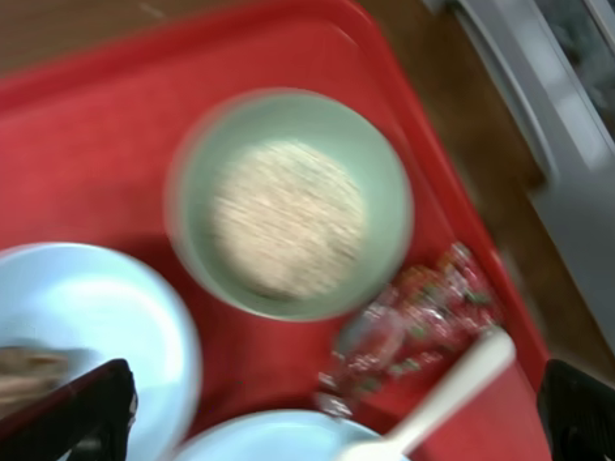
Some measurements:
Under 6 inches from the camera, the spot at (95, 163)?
No
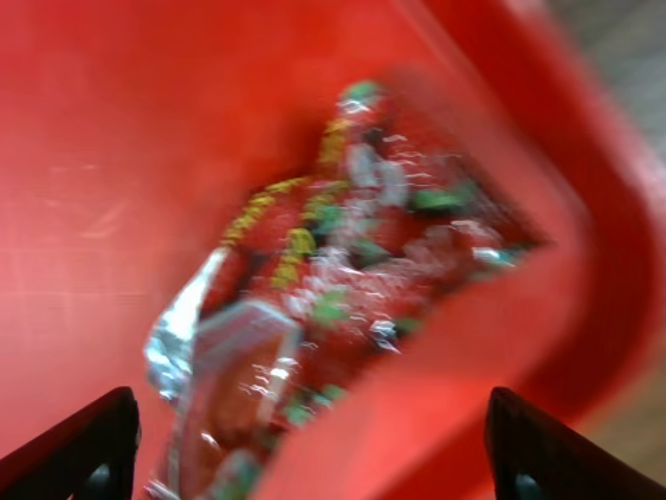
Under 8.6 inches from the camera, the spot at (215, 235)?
Yes
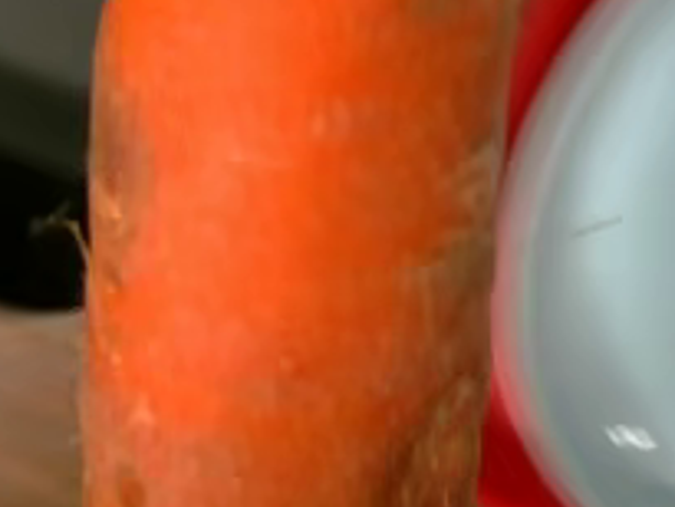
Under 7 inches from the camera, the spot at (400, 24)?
Yes
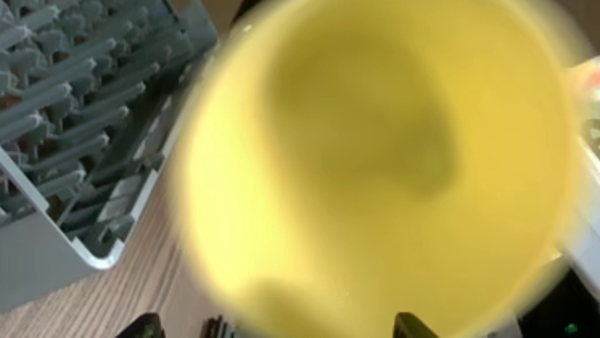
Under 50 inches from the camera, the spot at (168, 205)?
Yes
